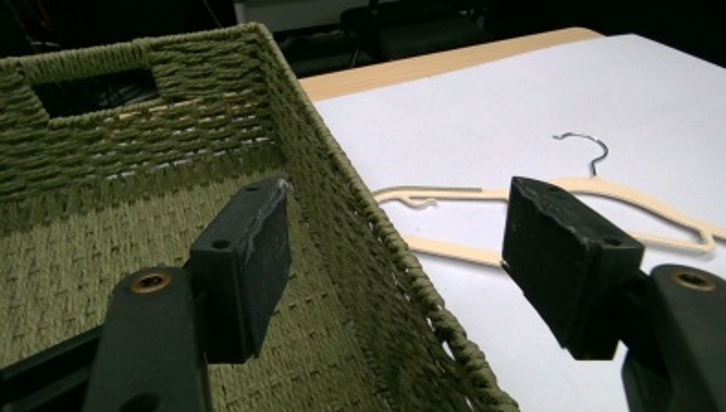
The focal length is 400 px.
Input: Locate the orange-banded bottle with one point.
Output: I don't see the orange-banded bottle anywhere in the frame.
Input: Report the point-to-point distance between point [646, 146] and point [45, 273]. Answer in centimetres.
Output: 55.0 centimetres
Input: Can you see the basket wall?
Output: yes
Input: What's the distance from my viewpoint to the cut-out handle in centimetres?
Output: 156.2 centimetres
